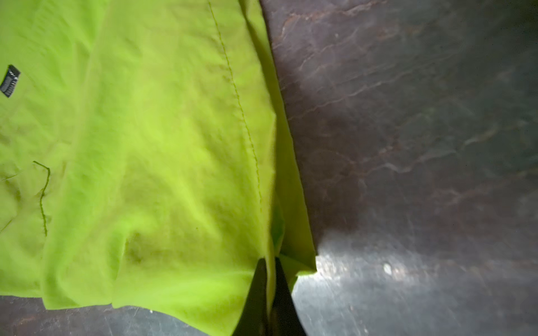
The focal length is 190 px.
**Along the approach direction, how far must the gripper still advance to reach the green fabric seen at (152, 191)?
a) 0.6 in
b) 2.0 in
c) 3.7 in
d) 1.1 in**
b) 2.0 in

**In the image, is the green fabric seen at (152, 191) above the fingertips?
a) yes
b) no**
a) yes

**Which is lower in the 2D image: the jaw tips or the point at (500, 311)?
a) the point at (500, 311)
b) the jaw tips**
a) the point at (500, 311)

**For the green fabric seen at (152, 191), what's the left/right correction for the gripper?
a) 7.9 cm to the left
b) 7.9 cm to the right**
a) 7.9 cm to the left

